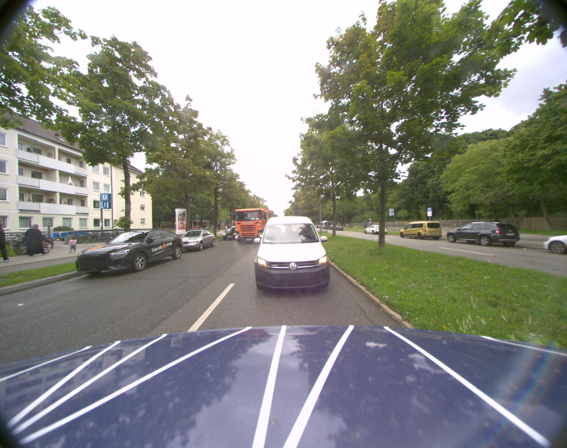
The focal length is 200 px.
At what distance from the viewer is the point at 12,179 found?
21.7 m

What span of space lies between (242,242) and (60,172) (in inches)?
1126

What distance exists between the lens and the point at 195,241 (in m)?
12.8

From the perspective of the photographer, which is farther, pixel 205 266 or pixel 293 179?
pixel 293 179

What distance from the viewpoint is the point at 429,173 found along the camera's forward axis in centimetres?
5044

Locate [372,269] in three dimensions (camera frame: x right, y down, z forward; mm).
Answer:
(2658, 1315, 5999)

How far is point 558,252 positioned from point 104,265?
19945 millimetres

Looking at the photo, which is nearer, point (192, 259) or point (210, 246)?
point (192, 259)

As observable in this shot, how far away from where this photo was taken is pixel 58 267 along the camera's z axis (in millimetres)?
8498

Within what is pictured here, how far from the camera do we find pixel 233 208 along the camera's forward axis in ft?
100

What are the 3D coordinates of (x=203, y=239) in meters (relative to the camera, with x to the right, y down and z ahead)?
(-5.65, 0.91, 13.97)

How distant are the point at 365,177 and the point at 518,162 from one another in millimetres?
14571

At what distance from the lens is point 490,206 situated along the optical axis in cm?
2497

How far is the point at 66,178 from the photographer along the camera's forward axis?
2836cm

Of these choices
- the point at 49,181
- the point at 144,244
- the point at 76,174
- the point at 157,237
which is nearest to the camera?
the point at 144,244

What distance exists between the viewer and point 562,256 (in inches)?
388

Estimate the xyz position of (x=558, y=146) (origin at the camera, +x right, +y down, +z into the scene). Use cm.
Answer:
(1796, -523, 1305)

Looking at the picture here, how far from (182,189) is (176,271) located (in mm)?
10558

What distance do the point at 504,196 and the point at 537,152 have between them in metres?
12.2

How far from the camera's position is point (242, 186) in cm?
2496

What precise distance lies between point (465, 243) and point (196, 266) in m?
20.2

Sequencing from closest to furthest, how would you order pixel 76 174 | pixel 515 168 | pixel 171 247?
1. pixel 171 247
2. pixel 515 168
3. pixel 76 174

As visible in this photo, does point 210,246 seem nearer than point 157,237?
No
